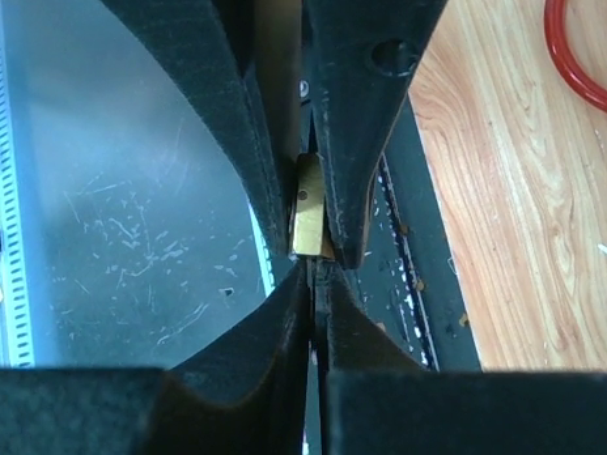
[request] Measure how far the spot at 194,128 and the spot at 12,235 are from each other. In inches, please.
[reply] about 12.0 in
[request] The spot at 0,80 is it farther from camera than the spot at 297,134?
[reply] yes
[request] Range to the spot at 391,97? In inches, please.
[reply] about 3.8 in
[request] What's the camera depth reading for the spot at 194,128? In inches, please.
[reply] about 21.6 in
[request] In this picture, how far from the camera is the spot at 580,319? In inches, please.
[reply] about 14.0 in
